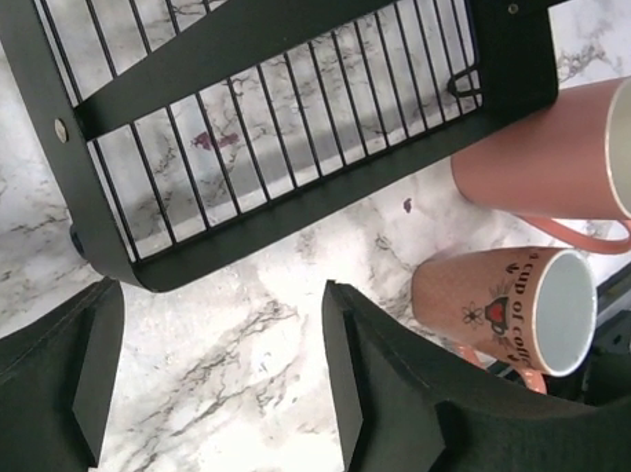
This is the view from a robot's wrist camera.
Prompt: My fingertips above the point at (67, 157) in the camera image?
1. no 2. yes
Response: 1.

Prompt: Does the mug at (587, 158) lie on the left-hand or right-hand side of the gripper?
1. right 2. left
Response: 1.

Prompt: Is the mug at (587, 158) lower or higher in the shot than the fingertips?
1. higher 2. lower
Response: 1.

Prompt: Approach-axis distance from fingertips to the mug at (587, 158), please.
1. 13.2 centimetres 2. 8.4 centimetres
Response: 1.

